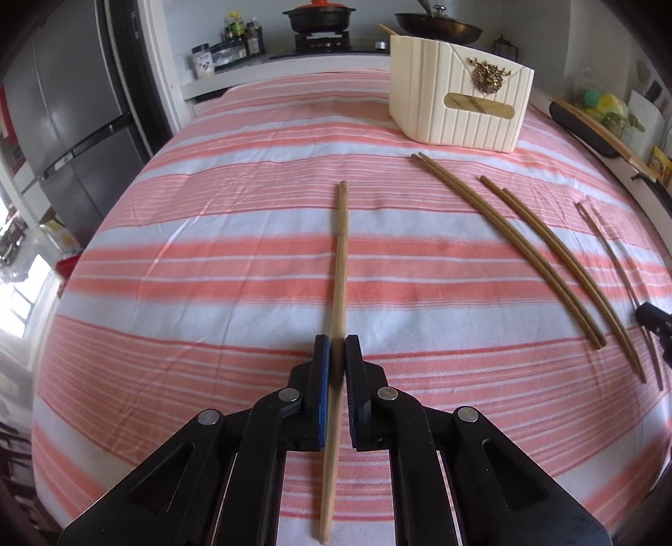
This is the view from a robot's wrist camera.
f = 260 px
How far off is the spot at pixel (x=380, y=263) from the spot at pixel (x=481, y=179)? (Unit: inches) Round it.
6 inches
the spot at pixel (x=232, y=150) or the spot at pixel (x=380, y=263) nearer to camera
The spot at pixel (x=380, y=263)
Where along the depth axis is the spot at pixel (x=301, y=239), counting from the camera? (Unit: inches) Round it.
7 inches
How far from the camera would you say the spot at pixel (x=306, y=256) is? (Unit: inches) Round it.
6 inches
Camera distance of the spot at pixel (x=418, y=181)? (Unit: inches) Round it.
8 inches
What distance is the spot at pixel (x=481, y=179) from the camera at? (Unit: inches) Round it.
8 inches
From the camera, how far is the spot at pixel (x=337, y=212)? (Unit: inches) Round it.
7 inches
